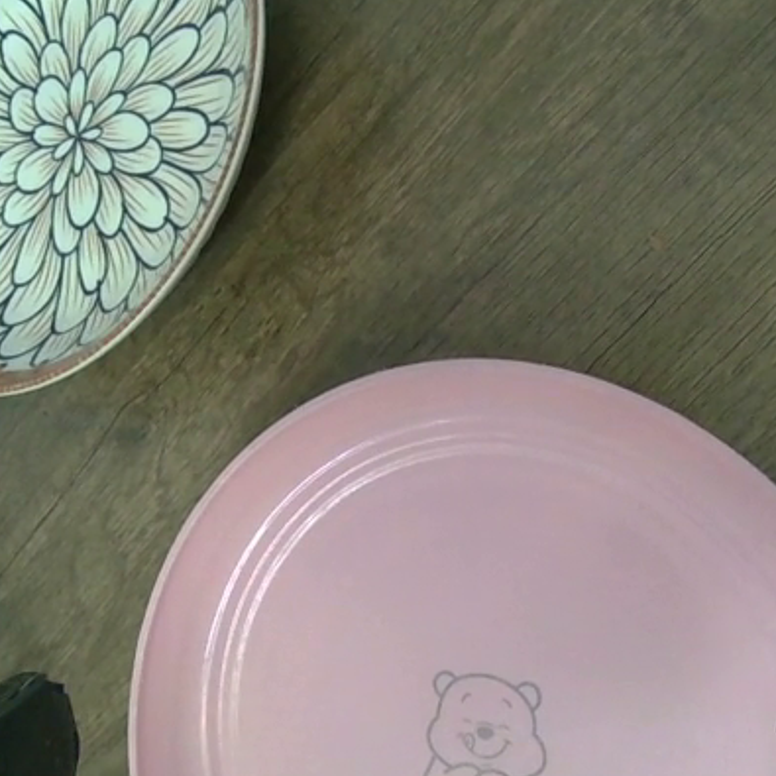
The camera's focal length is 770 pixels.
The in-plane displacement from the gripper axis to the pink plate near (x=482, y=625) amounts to 2 centimetres to the right and 6 centimetres down.
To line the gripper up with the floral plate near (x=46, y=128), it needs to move 15 centimetres to the left.
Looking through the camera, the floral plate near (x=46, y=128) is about 30 centimetres away.
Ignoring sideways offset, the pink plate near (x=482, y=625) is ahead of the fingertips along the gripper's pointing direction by 9 centimetres.
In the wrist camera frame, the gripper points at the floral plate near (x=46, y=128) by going up.
